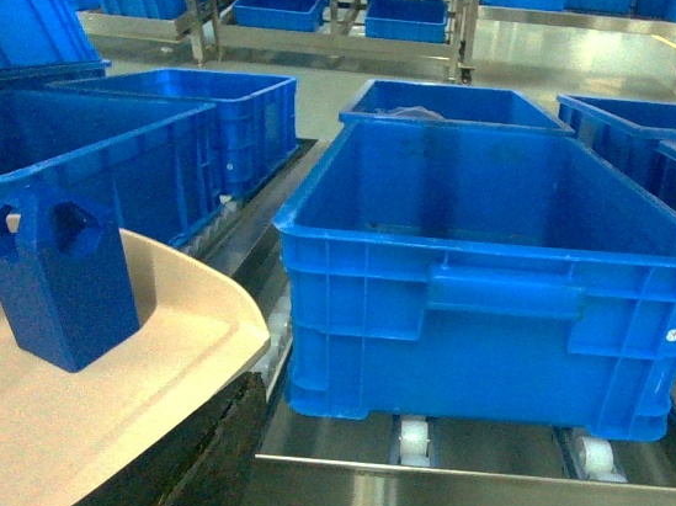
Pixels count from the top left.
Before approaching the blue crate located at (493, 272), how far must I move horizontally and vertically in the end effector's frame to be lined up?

4.8 centimetres to the right and 10.4 centimetres down

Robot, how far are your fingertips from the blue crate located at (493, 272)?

roughly 23.7 centimetres

